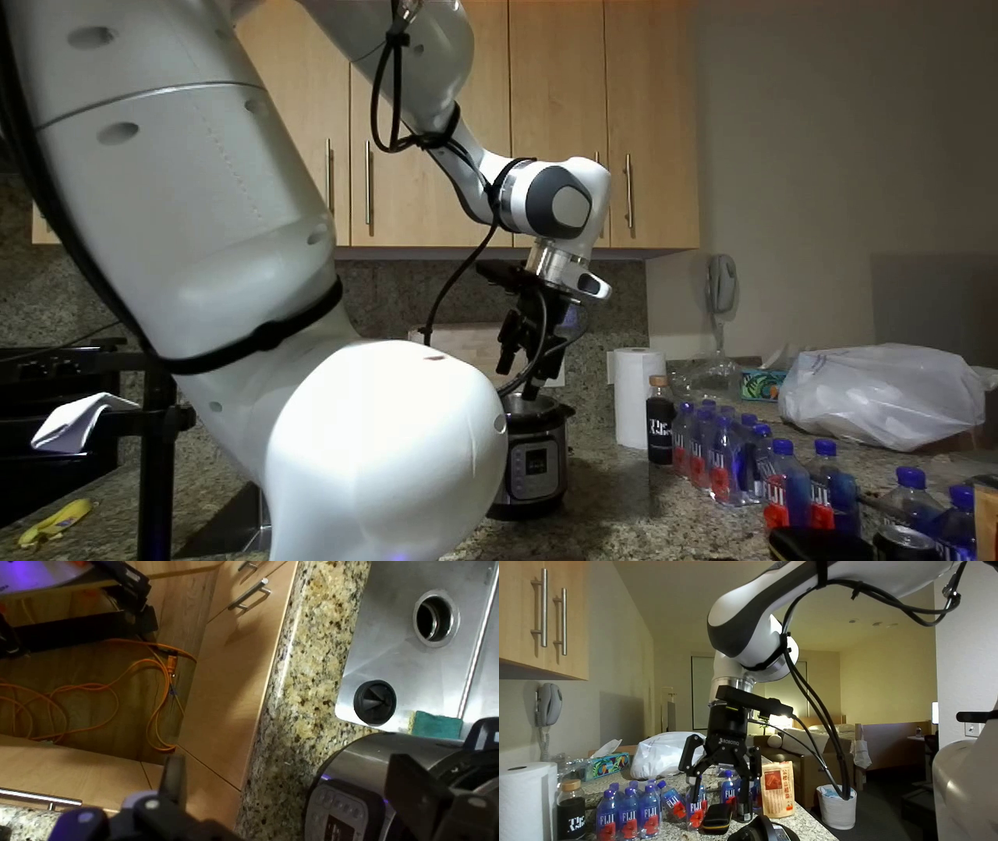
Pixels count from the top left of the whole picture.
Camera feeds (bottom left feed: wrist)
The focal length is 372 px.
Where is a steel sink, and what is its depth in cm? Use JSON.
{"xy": [380, 652], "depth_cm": 73.8}
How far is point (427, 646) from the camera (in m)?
0.766
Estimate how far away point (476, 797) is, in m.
0.119
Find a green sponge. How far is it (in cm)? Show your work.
Location: (437, 725)
Edges: (411, 722), (461, 732)
Size in pixels = sqrt((461 - 411)^2 + (732 - 722)^2) = 51 px
Real size ≈ 9.9 cm
Distance from the camera = focal length * real size / size in pixels = 372 * 9.9 / 51 = 72.2 cm
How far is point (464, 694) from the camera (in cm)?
79.7
